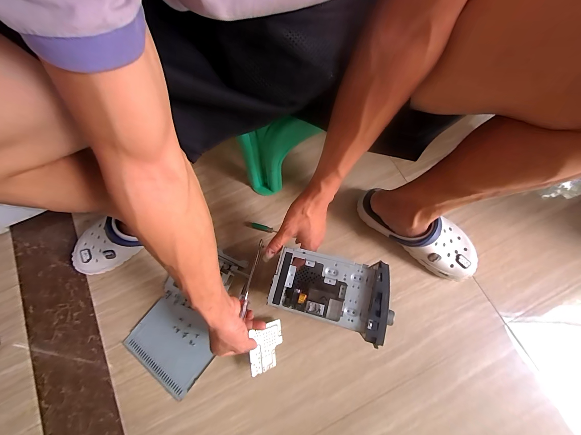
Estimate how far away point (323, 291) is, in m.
0.37
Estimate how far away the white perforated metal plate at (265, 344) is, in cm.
52.3
